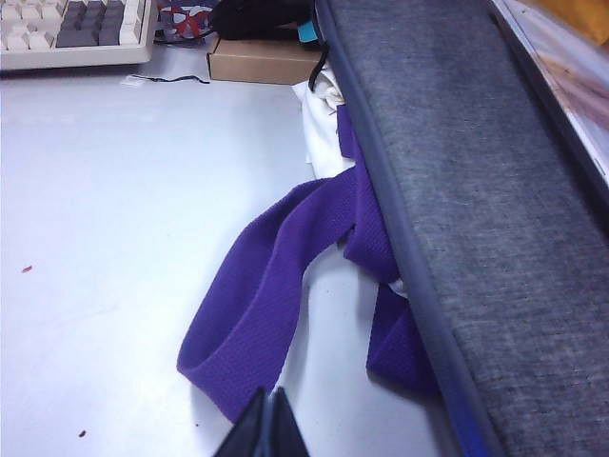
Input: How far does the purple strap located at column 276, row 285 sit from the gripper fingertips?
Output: 4.9 inches
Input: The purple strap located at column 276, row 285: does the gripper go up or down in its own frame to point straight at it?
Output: down
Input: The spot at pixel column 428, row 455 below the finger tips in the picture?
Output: yes
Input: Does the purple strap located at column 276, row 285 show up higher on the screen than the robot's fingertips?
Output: yes
